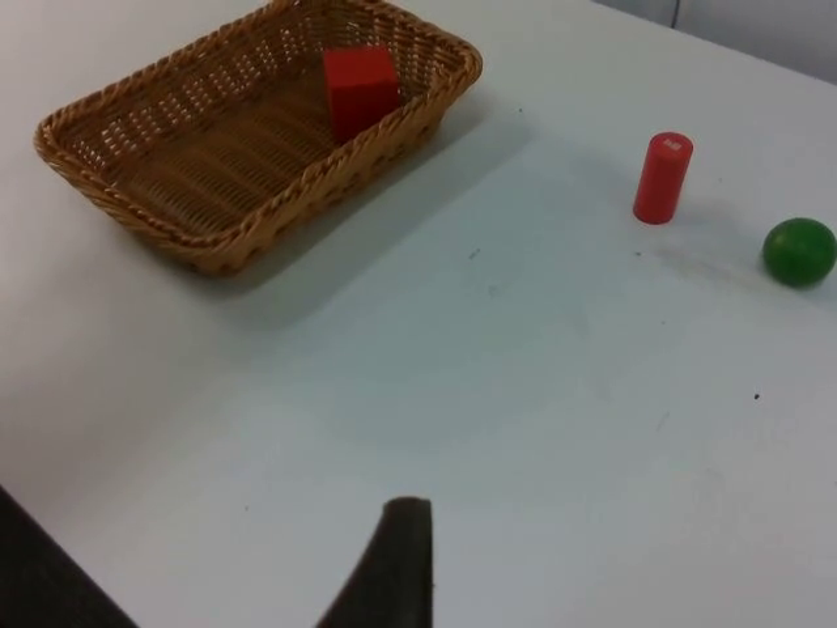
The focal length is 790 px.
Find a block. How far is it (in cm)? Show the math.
Position in the image: (361, 79)
Endpoints: (329, 97), (397, 88)
Apparent size = √((397 - 329)² + (97 - 88)²) = 69 px
Physical size ≈ 5.0 cm
Distance from the camera = focal length × physical size / apparent size = 790 × 5.0 / 69 = 57.2 cm
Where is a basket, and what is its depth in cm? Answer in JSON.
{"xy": [207, 151], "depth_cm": 61.4}
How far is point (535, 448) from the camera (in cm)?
45.0
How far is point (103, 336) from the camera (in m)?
0.511
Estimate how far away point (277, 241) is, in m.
0.551
